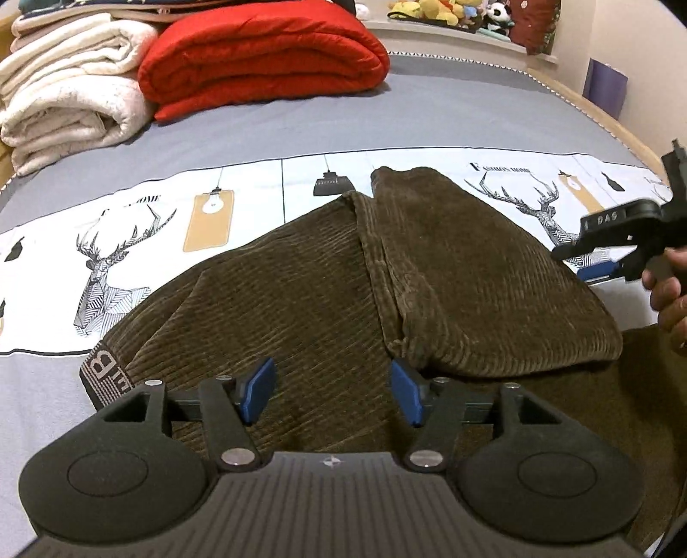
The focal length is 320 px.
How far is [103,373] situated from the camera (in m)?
0.217

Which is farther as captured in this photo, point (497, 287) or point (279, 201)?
point (279, 201)

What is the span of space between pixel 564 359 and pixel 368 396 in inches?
6.61

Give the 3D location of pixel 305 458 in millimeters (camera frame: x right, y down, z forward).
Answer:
(-6, 36, 62)

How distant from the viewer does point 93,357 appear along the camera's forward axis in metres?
0.224

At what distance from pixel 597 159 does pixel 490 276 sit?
2.086 ft

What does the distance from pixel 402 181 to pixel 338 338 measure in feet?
0.649

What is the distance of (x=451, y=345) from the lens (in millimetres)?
213

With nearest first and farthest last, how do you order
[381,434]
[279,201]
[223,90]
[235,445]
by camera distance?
[235,445], [381,434], [279,201], [223,90]

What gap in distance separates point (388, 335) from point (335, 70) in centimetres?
63.5

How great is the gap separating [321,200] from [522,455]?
1.259ft

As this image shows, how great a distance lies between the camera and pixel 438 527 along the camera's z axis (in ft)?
0.135

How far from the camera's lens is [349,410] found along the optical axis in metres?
0.216

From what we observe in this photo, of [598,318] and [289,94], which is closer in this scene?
[598,318]

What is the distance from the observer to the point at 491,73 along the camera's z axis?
3.007ft

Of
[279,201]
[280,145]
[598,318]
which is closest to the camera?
[598,318]

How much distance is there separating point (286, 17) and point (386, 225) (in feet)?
1.771

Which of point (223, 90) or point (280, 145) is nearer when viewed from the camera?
point (280, 145)

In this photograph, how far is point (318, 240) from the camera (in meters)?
0.314

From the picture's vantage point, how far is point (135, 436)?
0.060 m

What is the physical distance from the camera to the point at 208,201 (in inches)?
16.18

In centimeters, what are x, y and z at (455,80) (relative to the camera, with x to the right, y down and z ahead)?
(38.1, -65.9, 80.6)

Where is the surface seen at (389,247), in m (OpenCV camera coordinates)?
(0.050, -0.037, 0.290)
